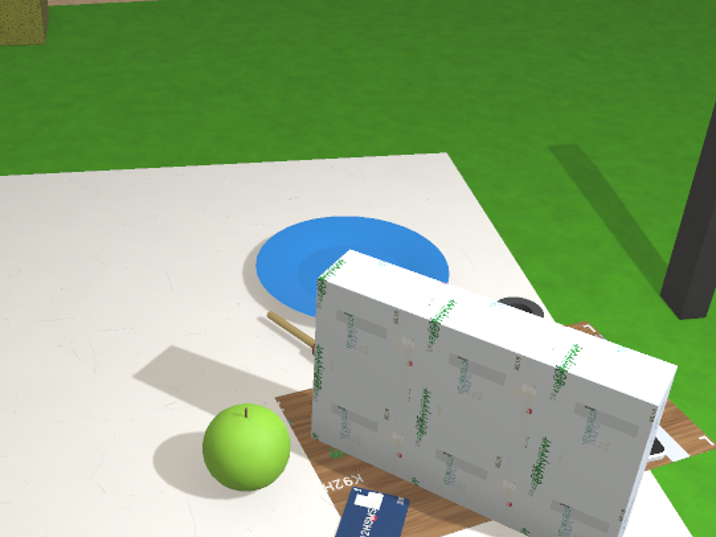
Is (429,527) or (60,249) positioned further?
(60,249)

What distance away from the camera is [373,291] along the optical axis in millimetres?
800

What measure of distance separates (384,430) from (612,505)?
0.207 m

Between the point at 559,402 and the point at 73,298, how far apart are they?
594 millimetres

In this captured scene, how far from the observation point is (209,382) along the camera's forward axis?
3.201ft

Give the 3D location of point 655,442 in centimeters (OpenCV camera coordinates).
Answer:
(28.8, 16.9, 92.8)

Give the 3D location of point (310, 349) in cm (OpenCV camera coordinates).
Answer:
(-5.2, 8.8, 103.1)

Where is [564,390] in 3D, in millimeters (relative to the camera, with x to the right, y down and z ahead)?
(159, 94, 737)

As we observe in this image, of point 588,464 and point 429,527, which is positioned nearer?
point 588,464

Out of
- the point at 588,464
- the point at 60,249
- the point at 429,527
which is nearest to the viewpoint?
the point at 588,464

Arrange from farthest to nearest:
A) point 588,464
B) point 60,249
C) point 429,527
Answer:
point 60,249 → point 429,527 → point 588,464

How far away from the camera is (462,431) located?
81.2 centimetres

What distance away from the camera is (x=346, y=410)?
0.873 meters

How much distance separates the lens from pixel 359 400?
858 mm

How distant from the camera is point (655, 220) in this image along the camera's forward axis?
2670 millimetres

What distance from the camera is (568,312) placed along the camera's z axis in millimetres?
2275

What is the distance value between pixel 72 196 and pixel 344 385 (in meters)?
0.595

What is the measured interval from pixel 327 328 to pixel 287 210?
1.519 ft

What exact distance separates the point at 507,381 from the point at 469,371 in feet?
0.109

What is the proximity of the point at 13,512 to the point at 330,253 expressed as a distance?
50.9 centimetres

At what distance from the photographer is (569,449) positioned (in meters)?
0.761

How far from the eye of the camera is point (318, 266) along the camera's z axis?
45.68 inches
